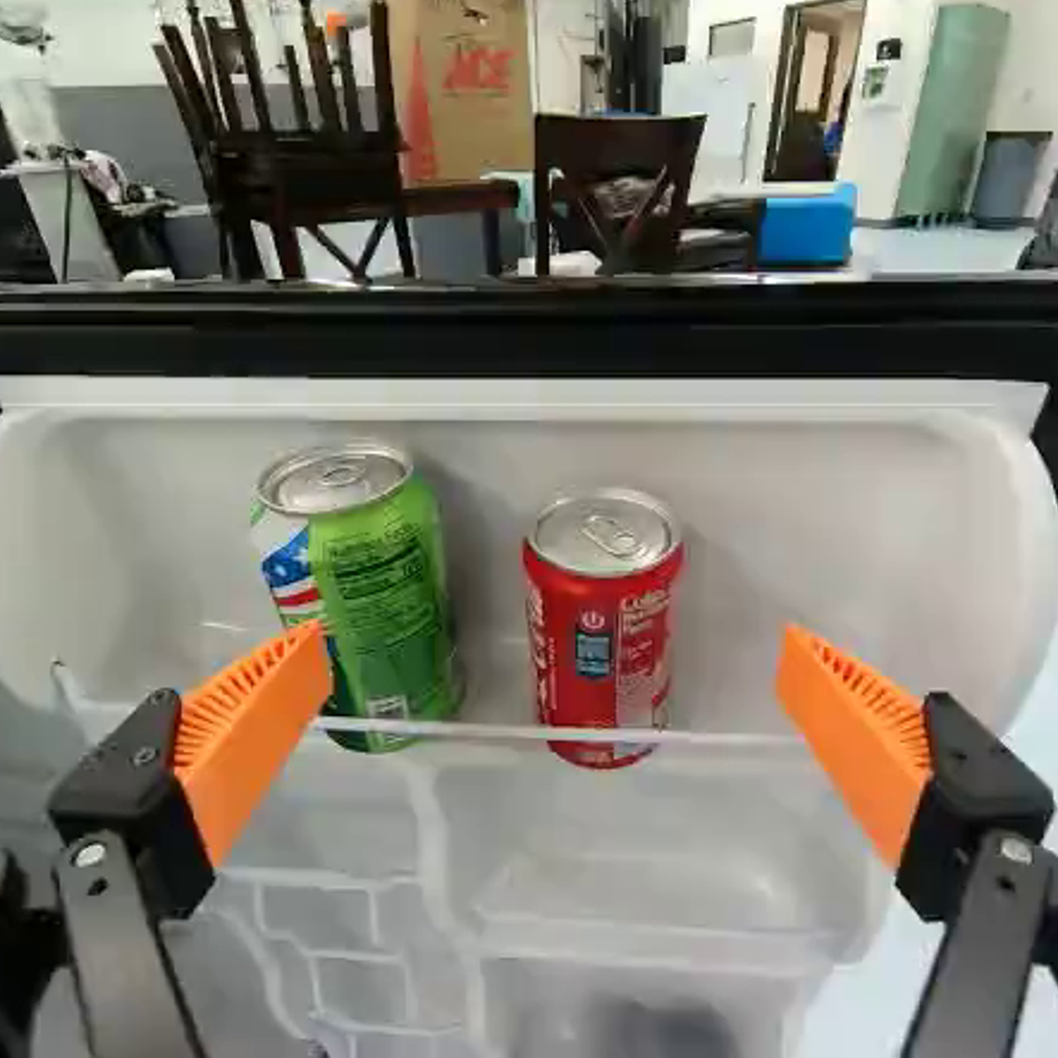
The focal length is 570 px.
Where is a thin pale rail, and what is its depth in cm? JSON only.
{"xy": [469, 734], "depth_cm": 21.7}
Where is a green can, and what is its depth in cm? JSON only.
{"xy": [361, 591], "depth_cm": 19.0}
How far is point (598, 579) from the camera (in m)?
0.180
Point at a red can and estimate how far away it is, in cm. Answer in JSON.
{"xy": [600, 631], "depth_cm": 18.9}
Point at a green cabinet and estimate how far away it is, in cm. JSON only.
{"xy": [956, 113], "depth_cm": 537.8}
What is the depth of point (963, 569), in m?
0.199
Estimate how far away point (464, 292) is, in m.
0.202
